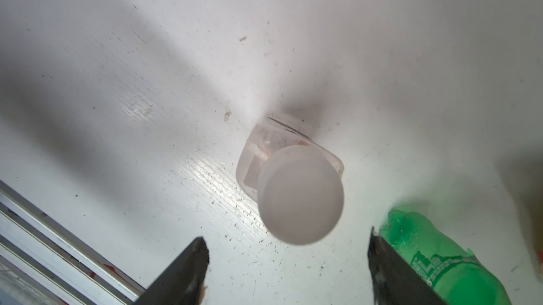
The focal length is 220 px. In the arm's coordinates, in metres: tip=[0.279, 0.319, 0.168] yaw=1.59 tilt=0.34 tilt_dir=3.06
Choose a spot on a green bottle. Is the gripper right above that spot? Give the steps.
Green bottle: pixel (450, 268)
Going straight down, the gripper lands at: (284, 152)
Gap right in the image ≈ 0.136 m
Gap up in the image ≈ -0.071 m
Image right, in the arm's axes = (cos(yaw), sin(yaw)) = (cos(1.59), sin(1.59)) = (-0.019, 1.000)
Image up, in the arm's axes = (-sin(yaw), cos(yaw)) = (-1.000, -0.019)
Move = gap right × image right + gap up × image up = 0.136 × (-0.019, 1.000) + (-0.071) × (-1.000, -0.019) = (0.068, 0.137) m
Target = tip + move = (0.279, 0.319) + (0.068, 0.137) = (0.347, 0.456) m
Length of the move = √(0.068² + 0.137²) = 0.153 m
Lined up (within 0.02 m)? 0.153 ≥ 0.02, so no
